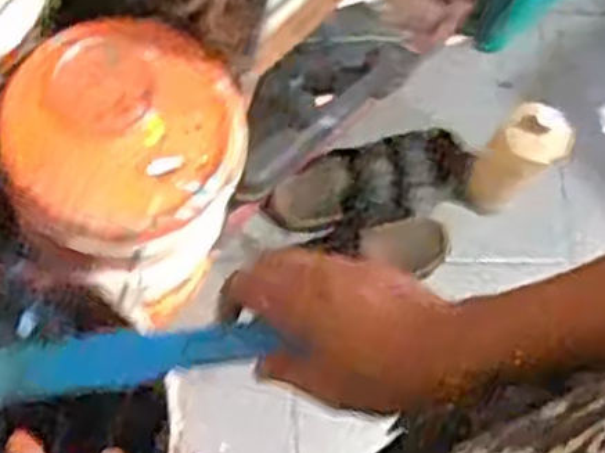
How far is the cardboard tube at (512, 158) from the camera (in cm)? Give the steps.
Endpoints: (463, 199), (568, 120)
True size ≈ 17.5 cm
Size in the image = √((568 − 463)² + (199 − 120)²) = 131 px
Focal length ≈ 1040 px
Distance = focal length × true size ÷ size in the image = 1040 × 17.5 ÷ 131 = 138.9 cm
